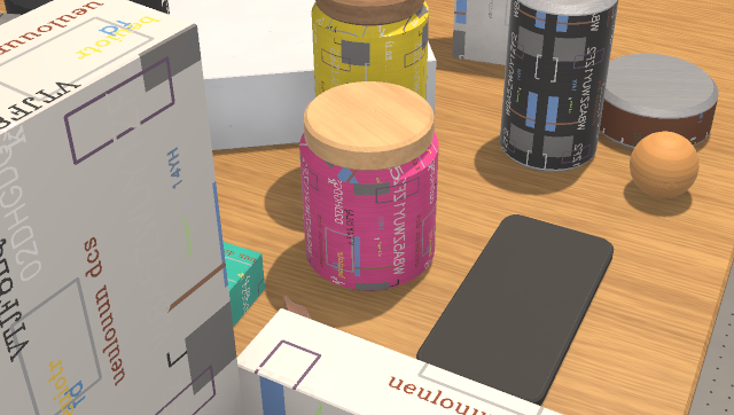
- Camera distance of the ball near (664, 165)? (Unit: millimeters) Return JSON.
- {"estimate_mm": 630}
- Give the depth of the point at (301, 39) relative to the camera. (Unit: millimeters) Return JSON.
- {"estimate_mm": 714}
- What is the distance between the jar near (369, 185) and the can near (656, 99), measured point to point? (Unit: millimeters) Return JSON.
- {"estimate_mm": 254}
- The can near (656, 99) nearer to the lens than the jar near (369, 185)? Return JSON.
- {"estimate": false}
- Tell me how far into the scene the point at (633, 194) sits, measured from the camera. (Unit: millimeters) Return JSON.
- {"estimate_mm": 662}
